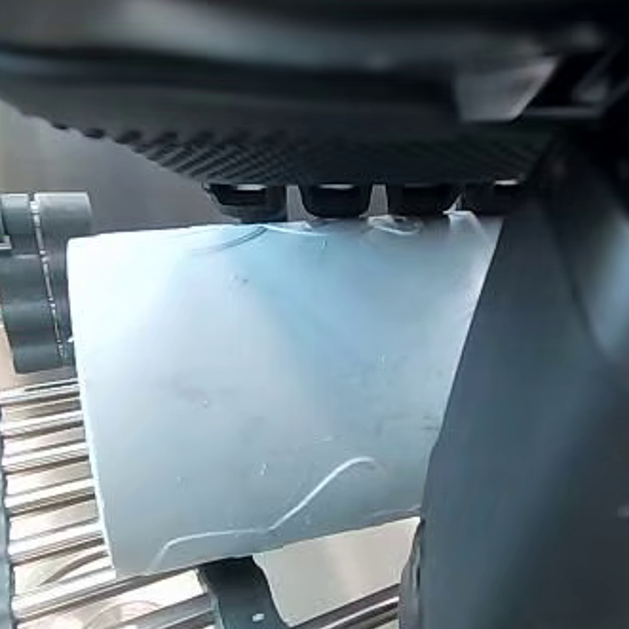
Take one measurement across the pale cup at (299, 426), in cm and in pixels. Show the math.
True size ~ 5.2 cm
Edges: (281, 224), (310, 538)
Size in pixels = sqrt((310 - 281)**2 + (538 - 224)**2) = 315 px
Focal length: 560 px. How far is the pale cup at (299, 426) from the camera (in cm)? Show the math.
Depth = focal length * true size / size in pixels = 560 * 5.2 / 315 = 9.2 cm
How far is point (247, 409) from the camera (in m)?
0.09
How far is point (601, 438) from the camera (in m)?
0.05
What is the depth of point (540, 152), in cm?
5.9
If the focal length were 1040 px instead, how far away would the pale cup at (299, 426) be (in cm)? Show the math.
Depth = focal length * true size / size in pixels = 1040 * 5.2 / 315 = 17.2 cm
